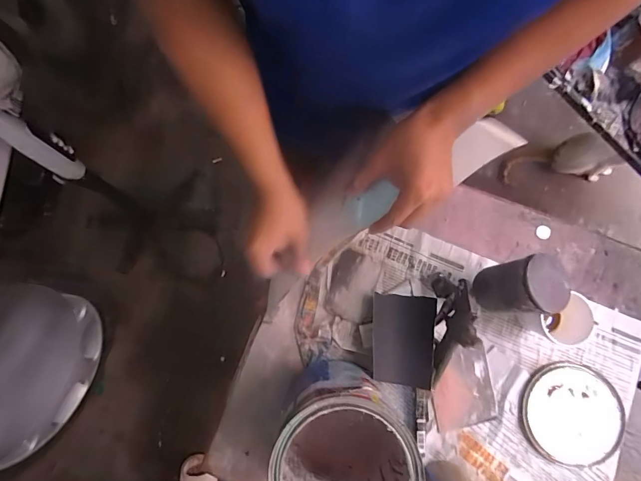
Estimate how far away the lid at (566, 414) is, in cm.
57.7
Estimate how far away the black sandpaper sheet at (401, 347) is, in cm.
56.9
